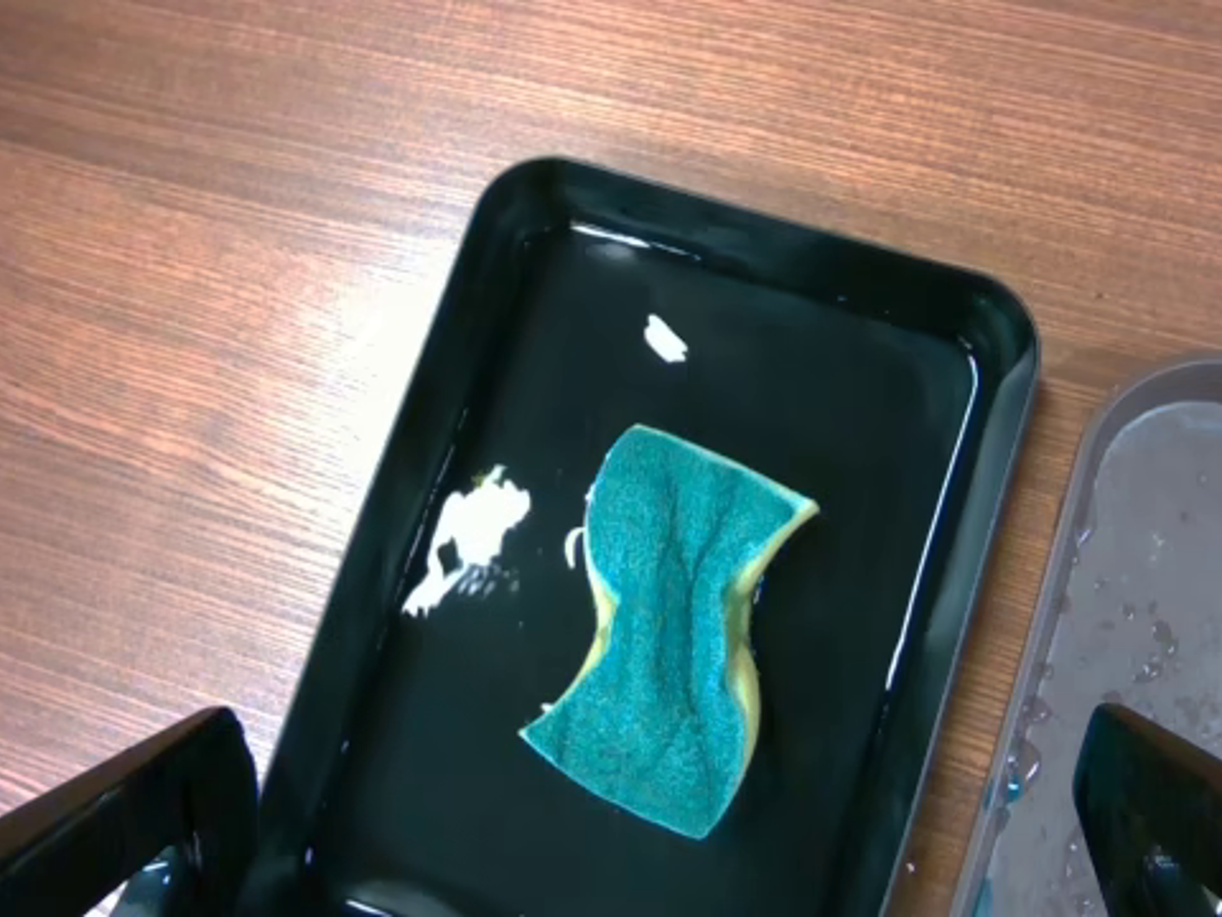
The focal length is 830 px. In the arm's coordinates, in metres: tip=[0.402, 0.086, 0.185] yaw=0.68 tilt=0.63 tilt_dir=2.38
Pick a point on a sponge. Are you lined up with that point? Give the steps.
Sponge: pixel (647, 729)
Where the gripper would land, going straight down: (714, 656)
Gap right in the image ≈ -0.020 m
Gap up in the image ≈ -0.022 m
Image right, in the arm's axes = (cos(yaw), sin(yaw)) = (cos(0.68), sin(0.68)) = (0.778, 0.629)
Image up, in the arm's axes = (-sin(yaw), cos(yaw)) = (-0.629, 0.778)
Move = gap right * image right + gap up * image up = -0.020 * (0.778, 0.629) + (-0.022) * (-0.629, 0.778) = (-0.002, -0.030) m
Target = tip + move = (0.402, 0.086) + (-0.002, -0.030) = (0.400, 0.056) m
Length of the move = sqrt((-0.002)^2 + (-0.030)^2) = 0.030 m
Lined up (within 0.02 m)? 0.030 >= 0.02, so no
